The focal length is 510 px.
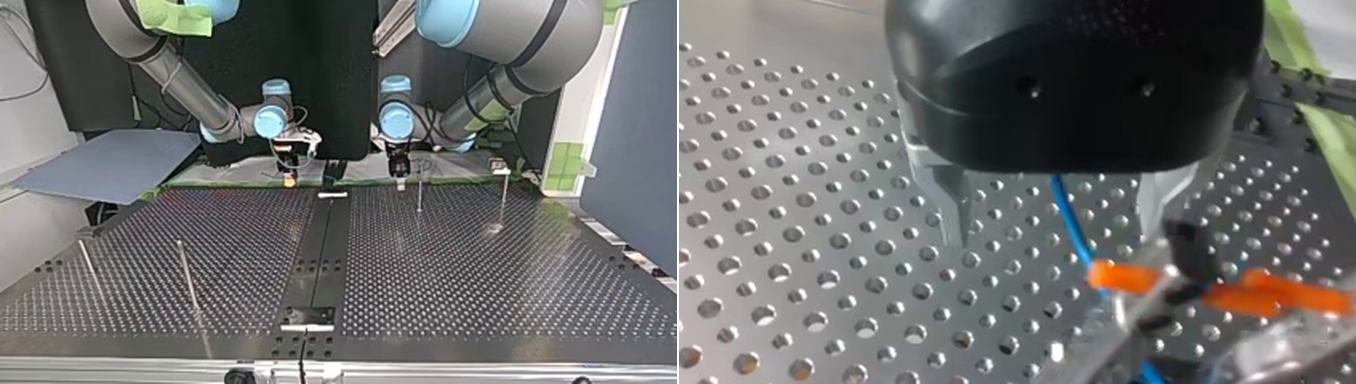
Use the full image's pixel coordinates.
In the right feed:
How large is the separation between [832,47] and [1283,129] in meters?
0.313

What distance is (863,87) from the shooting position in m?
0.299

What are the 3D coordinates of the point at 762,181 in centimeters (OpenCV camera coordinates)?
(-12.1, -0.5, 24.3)

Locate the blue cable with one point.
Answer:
[1069,224]

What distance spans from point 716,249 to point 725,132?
0.070 metres

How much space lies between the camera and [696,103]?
10.51 inches

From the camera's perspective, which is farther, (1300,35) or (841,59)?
(1300,35)

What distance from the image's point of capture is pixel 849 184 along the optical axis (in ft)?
0.829

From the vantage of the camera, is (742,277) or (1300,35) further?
(1300,35)

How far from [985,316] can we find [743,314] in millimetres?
98

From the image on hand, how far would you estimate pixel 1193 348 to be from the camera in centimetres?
23.8

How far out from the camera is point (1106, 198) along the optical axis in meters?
0.286

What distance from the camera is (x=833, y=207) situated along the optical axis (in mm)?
242

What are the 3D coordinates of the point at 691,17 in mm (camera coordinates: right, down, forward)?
(-192, -103, 303)

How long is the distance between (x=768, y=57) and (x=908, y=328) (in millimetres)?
186

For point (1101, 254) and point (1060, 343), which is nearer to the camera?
point (1060, 343)

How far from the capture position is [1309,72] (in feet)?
1.388

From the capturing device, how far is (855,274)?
223mm
